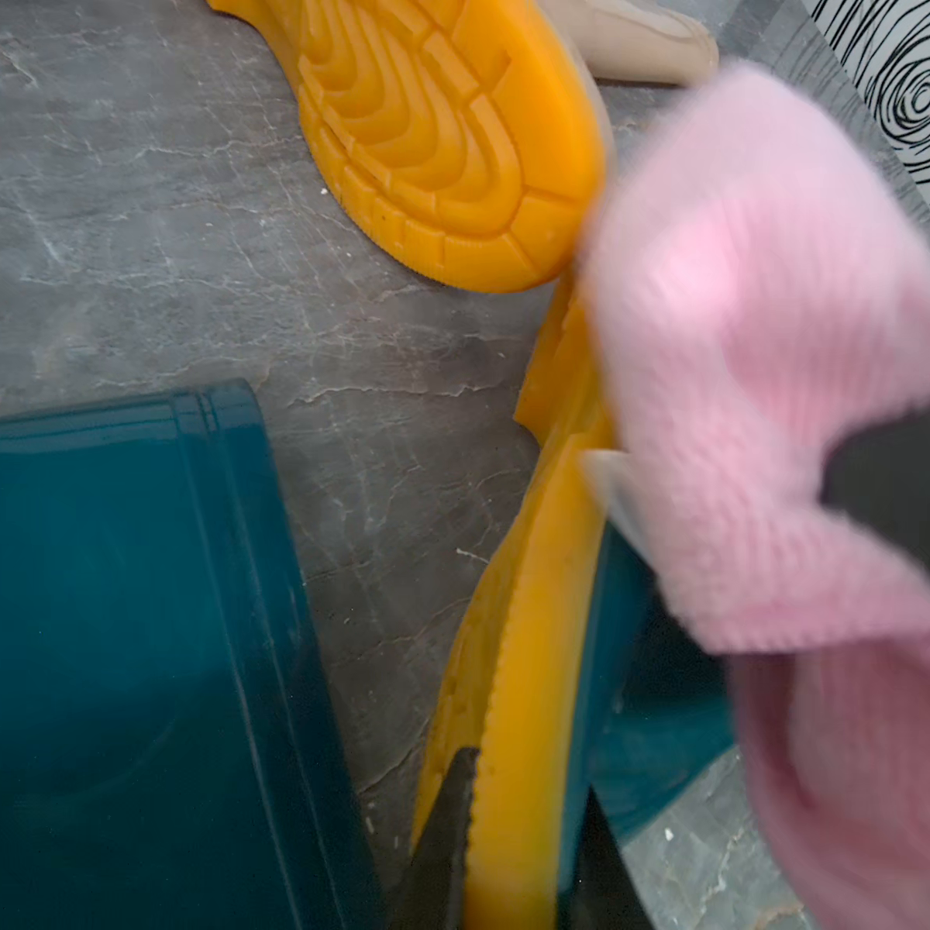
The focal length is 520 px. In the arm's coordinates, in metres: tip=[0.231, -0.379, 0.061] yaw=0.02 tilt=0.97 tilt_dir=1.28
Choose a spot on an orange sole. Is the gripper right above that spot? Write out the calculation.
Orange sole: pixel (457, 140)
Where the gripper would land: (518, 764)
Gap right in the image ≈ -0.019 m
Gap up in the image ≈ 0.148 m
Image right, in the arm's axes = (cos(yaw), sin(yaw)) = (cos(0.02), sin(0.02)) = (1.000, 0.020)
Image up, in the arm's axes = (-sin(yaw), cos(yaw)) = (-0.020, 1.000)
Move = gap right * image right + gap up * image up = -0.019 * (1.000, 0.020) + 0.148 * (-0.020, 1.000) = (-0.022, 0.148) m
Goal = tip + move = (0.231, -0.379) + (-0.022, 0.148) = (0.209, -0.231) m
Distance to move = sqrt((-0.022)^2 + 0.148^2) = 0.150 m
Lined up (within 0.02 m)? 0.150 >= 0.02, so no
